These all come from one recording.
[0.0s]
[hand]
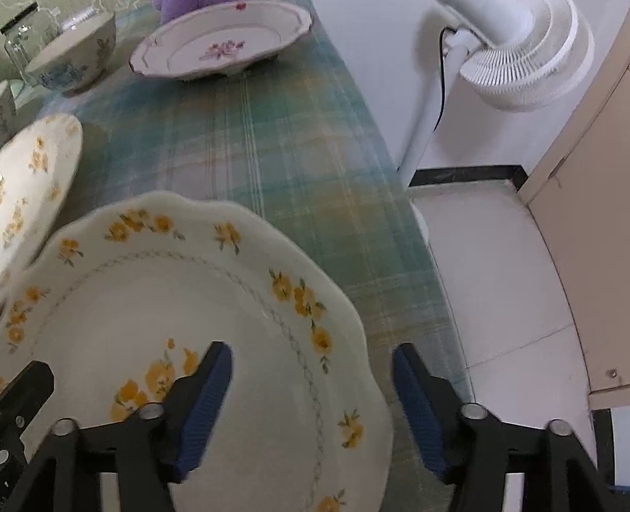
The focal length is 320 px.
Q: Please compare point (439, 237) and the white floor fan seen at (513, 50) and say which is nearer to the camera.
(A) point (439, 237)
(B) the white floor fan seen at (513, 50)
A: B
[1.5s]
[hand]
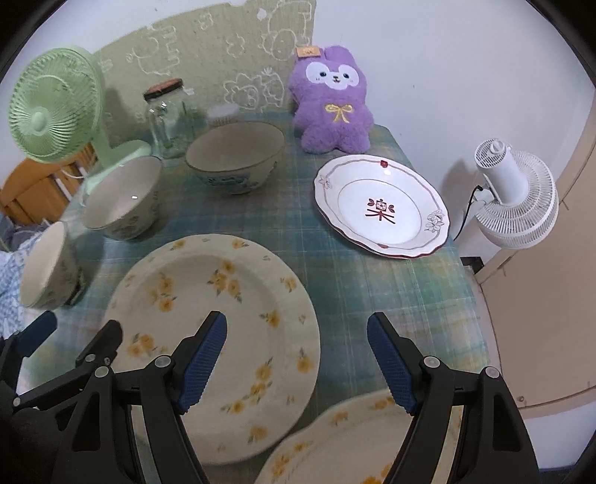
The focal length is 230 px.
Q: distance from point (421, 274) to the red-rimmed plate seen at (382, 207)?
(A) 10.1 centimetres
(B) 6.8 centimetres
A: A
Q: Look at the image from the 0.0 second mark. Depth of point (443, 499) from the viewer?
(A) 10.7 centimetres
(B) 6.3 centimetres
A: A
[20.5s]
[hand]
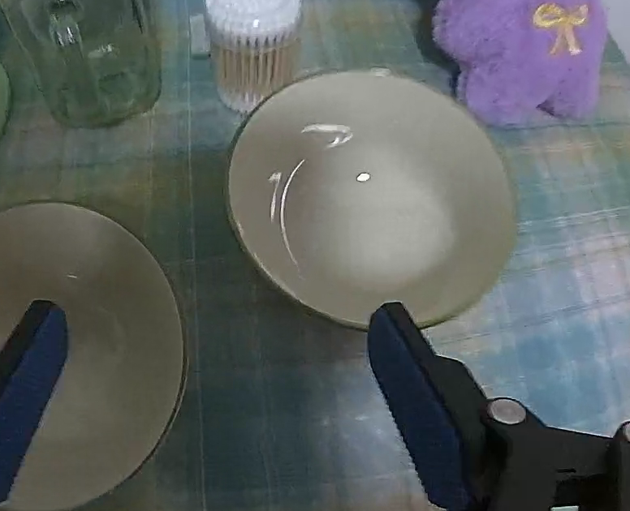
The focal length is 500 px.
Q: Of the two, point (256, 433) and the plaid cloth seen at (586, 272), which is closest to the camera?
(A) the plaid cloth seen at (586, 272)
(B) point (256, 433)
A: B
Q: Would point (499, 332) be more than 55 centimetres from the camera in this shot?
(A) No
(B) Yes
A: A
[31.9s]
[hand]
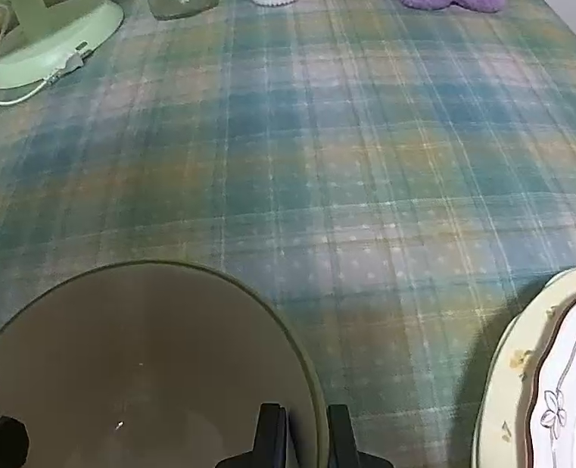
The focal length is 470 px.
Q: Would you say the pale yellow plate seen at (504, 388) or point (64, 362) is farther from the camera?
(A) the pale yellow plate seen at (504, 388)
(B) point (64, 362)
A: A
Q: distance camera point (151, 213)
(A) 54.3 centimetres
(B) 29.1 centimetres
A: B
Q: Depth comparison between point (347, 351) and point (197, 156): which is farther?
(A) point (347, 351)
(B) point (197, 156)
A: B
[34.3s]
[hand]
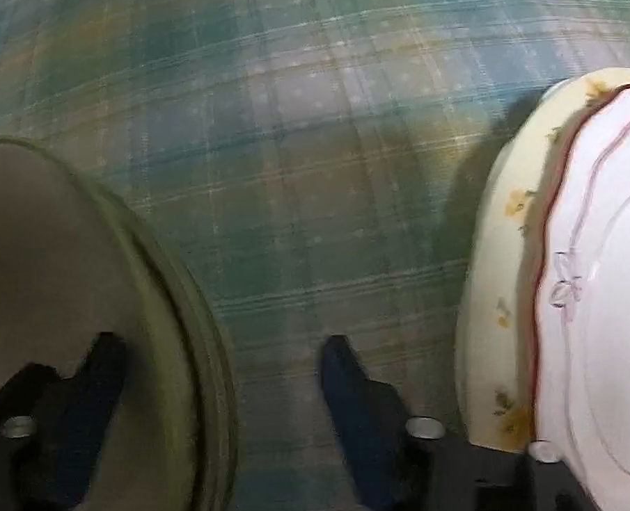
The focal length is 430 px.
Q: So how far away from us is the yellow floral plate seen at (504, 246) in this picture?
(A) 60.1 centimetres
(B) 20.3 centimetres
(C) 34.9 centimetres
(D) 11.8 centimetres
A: D
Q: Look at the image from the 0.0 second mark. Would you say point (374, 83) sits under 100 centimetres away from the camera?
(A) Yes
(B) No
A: A
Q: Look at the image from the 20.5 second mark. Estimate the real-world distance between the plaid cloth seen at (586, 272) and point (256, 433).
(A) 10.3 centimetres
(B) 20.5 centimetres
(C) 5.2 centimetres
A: B
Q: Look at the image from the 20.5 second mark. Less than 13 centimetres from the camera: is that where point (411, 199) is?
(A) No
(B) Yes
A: A
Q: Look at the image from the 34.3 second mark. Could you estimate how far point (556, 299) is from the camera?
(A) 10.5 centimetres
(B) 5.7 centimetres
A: A
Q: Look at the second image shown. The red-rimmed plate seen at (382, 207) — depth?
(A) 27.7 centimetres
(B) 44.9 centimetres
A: A
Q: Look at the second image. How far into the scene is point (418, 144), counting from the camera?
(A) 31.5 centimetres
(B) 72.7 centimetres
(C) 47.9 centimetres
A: C
